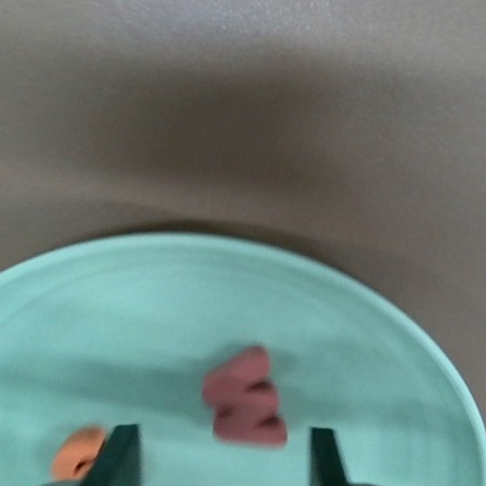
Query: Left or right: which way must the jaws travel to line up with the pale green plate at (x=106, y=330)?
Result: left
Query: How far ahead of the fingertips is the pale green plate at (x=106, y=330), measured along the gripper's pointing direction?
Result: 17 millimetres
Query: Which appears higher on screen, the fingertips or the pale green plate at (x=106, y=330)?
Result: the pale green plate at (x=106, y=330)
